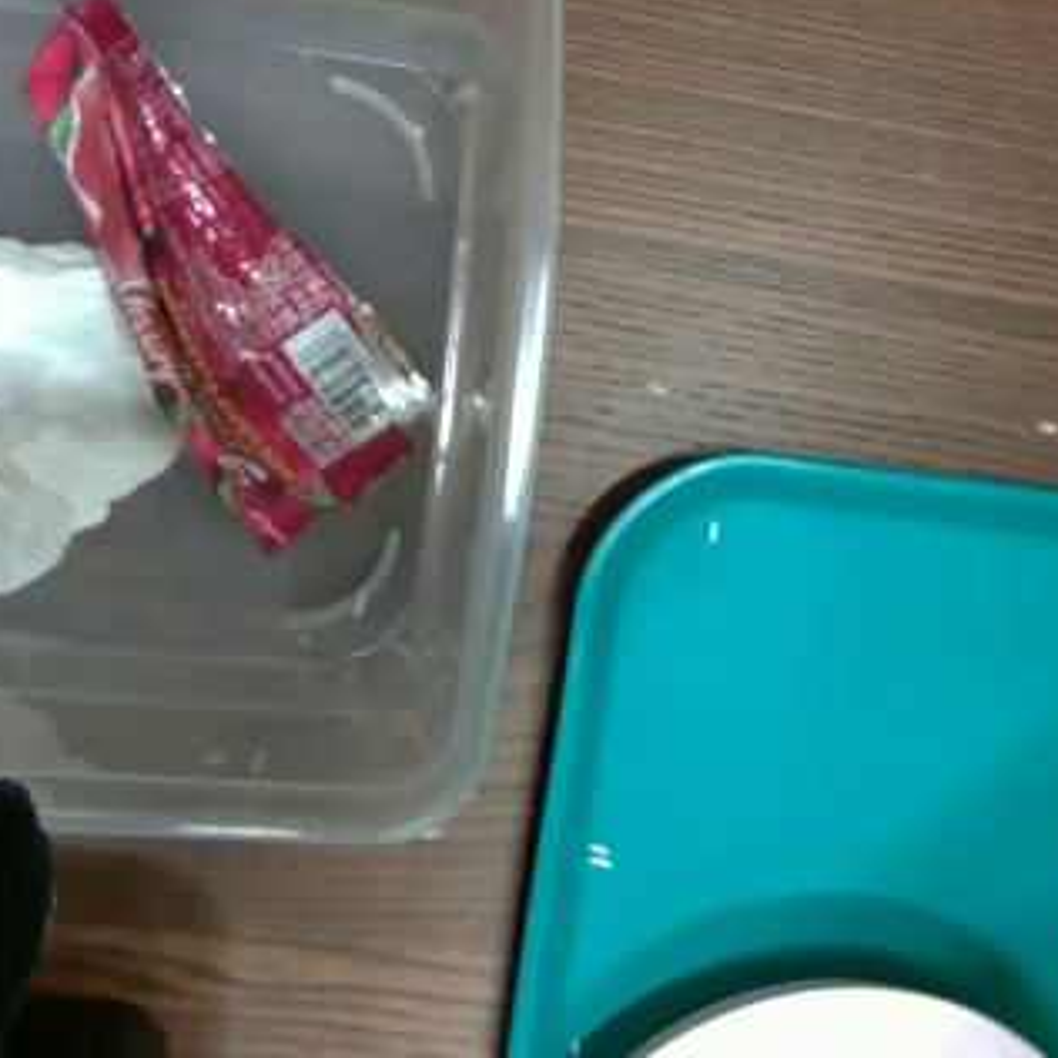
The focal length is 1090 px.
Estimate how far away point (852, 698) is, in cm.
31.9
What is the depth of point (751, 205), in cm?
31.1
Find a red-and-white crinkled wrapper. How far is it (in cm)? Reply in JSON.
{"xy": [292, 393], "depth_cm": 27.9}
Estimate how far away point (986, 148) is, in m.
0.319
